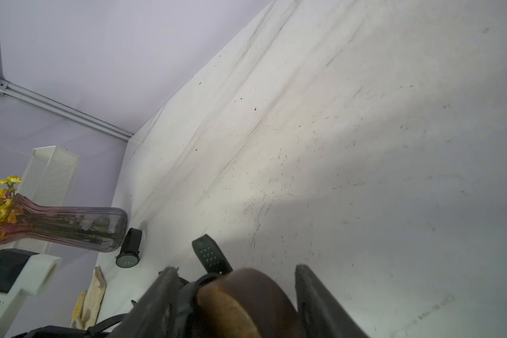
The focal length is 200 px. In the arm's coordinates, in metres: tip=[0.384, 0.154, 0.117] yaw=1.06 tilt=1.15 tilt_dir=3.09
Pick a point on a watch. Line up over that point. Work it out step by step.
Watch: pixel (128, 257)
Going straight down, the gripper lands at: (236, 276)
Error right in the image ≈ -0.372 m
Error up in the image ≈ 0.031 m
Image right, in the arm's axes = (cos(yaw), sin(yaw)) = (cos(1.06), sin(1.06)) = (0.489, 0.872)
Image up, in the arm's axes = (-sin(yaw), cos(yaw)) = (-0.872, 0.489)
Move = error right * image right + error up * image up = -0.372 * (0.489, 0.872) + 0.031 * (-0.872, 0.489) = (-0.209, -0.309) m
Target = tip + move = (0.384, 0.154) + (-0.209, -0.309) = (0.175, -0.155) m
Distance to move = sqrt((-0.209)^2 + (-0.309)^2) = 0.373 m
Already lined up (within 0.02 m)? 0.373 >= 0.02, so no
